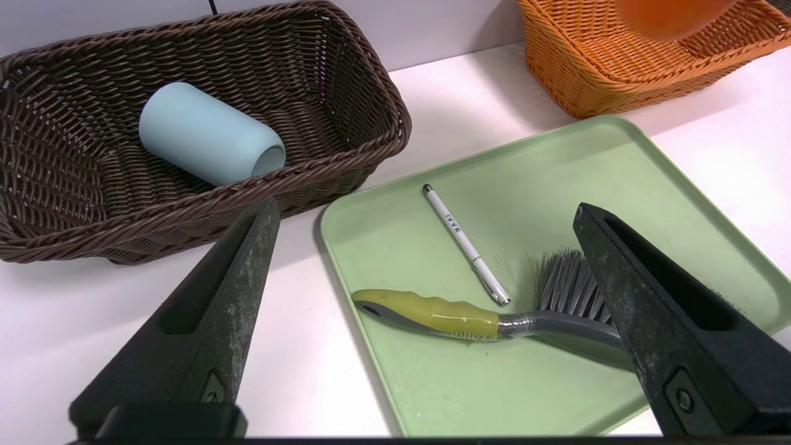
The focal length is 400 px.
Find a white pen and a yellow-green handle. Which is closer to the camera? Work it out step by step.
White pen: pixel (495, 289), depth ≈ 34.3 cm
Yellow-green handle: pixel (435, 316), depth ≈ 30.7 cm
Compare the depths: 30.7 < 34.3
Closer: yellow-green handle
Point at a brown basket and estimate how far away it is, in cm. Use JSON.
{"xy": [581, 56], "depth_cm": 40.0}
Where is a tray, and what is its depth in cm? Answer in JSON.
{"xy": [511, 388], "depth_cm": 30.9}
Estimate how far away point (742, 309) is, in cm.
35.6
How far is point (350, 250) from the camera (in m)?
0.362
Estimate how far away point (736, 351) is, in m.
0.069
